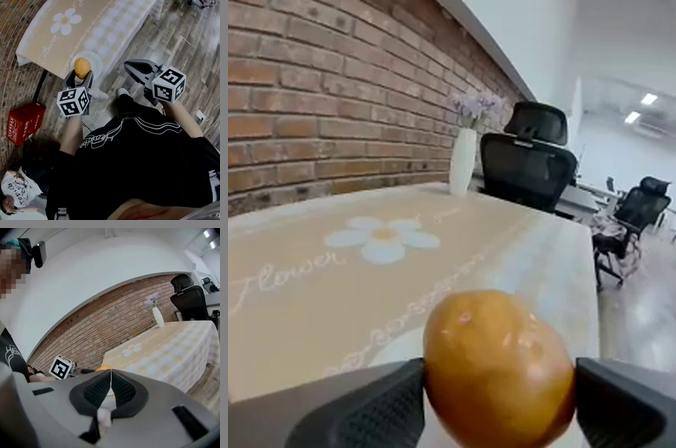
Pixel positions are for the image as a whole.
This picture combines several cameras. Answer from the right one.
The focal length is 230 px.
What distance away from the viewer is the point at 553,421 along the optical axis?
2.37 inches

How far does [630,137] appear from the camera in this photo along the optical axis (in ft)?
13.558

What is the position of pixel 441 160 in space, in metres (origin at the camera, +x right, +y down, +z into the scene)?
(-0.056, -0.327, 1.196)

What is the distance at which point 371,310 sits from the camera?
225mm

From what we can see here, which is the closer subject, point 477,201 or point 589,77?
point 477,201

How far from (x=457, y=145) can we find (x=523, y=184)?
590 millimetres

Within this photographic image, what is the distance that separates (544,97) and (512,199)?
1436 millimetres

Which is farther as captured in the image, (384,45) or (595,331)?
(384,45)

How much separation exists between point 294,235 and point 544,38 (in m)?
2.069

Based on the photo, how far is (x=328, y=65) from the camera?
0.563 m

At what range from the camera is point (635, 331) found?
3.835 ft

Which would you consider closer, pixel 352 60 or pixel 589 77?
pixel 352 60

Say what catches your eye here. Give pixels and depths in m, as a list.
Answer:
- food [498,378]: 0.065 m
- beige daisy-print cloth [359,259]: 0.310 m

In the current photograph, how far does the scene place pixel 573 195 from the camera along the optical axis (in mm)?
1387

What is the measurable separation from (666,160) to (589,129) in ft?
6.321

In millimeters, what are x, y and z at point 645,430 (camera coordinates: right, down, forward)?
(50, 57, 34)

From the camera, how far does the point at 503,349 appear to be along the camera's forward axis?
0.071m

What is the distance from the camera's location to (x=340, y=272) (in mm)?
278
